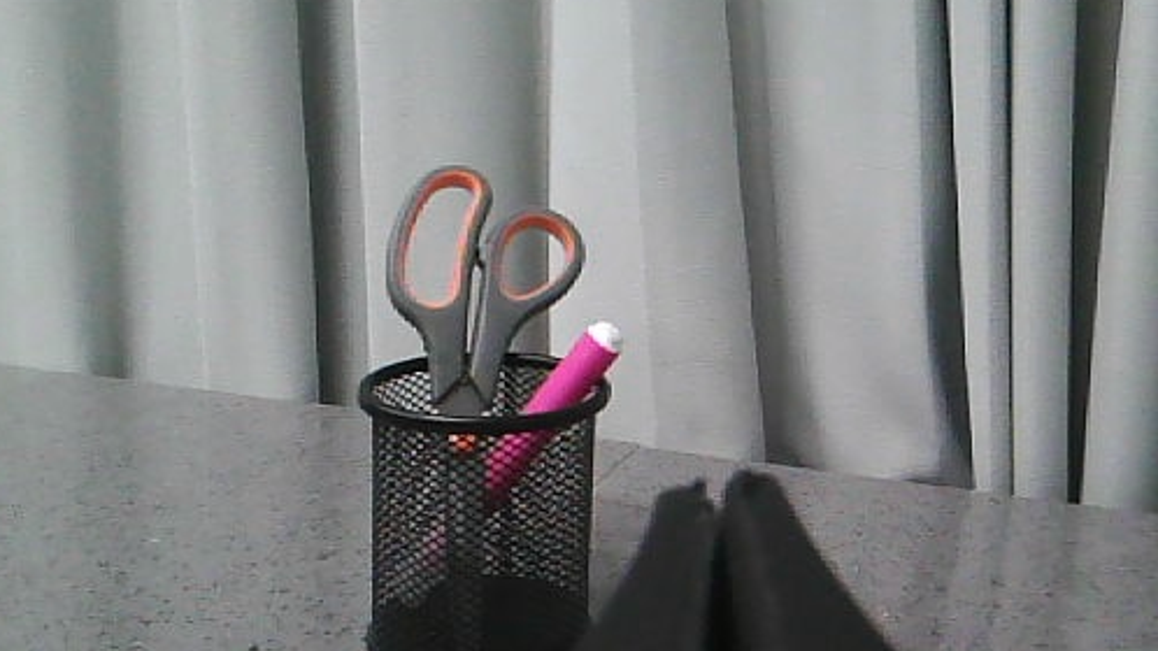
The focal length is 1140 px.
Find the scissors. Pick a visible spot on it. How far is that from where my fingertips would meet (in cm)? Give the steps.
Where the fingertips would meet: pixel (729, 566), depth ≈ 11.7 cm
Scissors: pixel (463, 352), depth ≈ 44.6 cm
Forward = object depth − fingertip depth = 44.6 − 11.7 = 32.9 cm
Right of the fingertips ≈ -10.2 cm
Down from the fingertips ≈ 0.5 cm
Distance = √(forward² + right² + down²) = √(32.9² + (-10.2)² + 0.5²) = 34.4 cm
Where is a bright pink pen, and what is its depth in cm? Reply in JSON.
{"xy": [570, 380], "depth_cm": 42.7}
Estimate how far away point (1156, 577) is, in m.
0.501
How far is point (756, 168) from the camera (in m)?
0.647
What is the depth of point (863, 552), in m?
0.516
